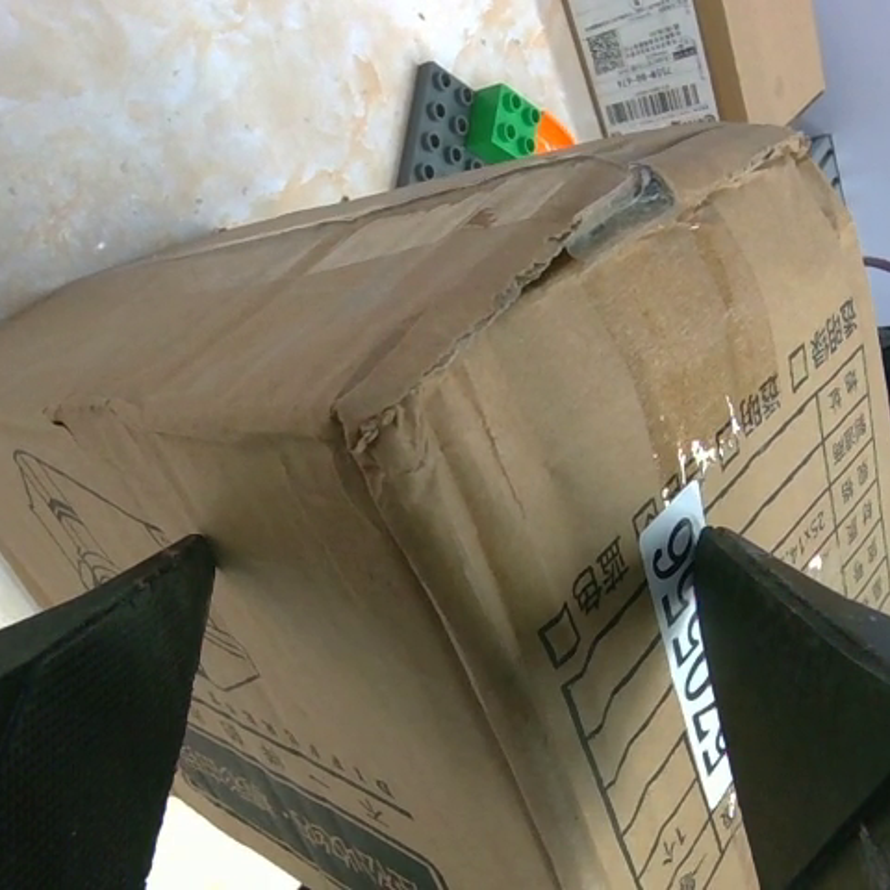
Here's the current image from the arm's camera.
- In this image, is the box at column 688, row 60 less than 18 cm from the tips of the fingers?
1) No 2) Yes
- 1
